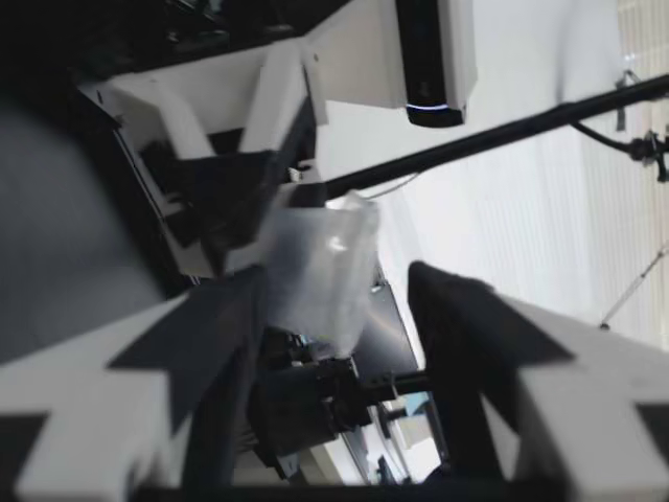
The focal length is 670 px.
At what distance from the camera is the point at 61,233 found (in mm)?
454

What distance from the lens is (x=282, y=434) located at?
0.739m

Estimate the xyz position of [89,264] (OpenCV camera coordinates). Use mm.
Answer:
(-192, 12, 482)

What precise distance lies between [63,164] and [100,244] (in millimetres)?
65

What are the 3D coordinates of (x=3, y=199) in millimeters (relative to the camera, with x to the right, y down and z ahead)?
(-210, -29, 398)

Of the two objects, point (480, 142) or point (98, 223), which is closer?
point (98, 223)

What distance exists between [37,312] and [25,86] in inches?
6.65

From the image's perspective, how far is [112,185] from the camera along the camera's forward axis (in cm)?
56.4

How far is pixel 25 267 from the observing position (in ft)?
1.312

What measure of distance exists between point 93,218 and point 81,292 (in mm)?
76

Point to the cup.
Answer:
(323, 261)

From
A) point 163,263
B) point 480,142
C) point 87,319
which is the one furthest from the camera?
point 480,142

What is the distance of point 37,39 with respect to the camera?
483 millimetres

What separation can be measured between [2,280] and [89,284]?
100mm

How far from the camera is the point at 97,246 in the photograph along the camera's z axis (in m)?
0.504

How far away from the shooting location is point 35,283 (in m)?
0.406

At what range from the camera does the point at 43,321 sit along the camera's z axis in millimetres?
402
